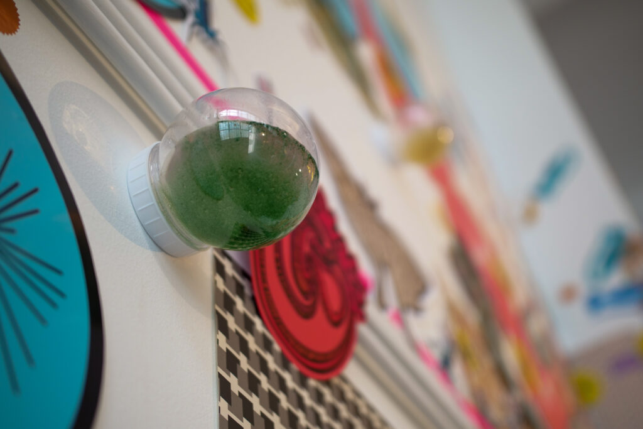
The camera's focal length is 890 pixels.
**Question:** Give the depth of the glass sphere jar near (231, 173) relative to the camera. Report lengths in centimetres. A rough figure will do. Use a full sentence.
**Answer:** The range from the camera to the glass sphere jar near (231, 173) is 46 centimetres.

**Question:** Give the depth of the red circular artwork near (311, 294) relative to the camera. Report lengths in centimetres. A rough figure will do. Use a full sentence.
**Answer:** The range from the camera to the red circular artwork near (311, 294) is 61 centimetres.

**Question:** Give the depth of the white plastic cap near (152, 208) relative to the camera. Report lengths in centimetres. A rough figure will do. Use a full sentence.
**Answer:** The range from the camera to the white plastic cap near (152, 208) is 49 centimetres.

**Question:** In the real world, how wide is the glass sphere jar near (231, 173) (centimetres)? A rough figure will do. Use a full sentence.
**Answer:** Measured across, the glass sphere jar near (231, 173) comes to 9 centimetres.

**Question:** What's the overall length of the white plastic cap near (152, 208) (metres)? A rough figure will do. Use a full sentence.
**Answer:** The longest visible dimension of the white plastic cap near (152, 208) is 0.06 metres.

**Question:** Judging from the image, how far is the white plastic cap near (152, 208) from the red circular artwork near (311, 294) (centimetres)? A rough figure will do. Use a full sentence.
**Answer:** In the real scene, the white plastic cap near (152, 208) and the red circular artwork near (311, 294) are separated by 16 centimetres, point to point.

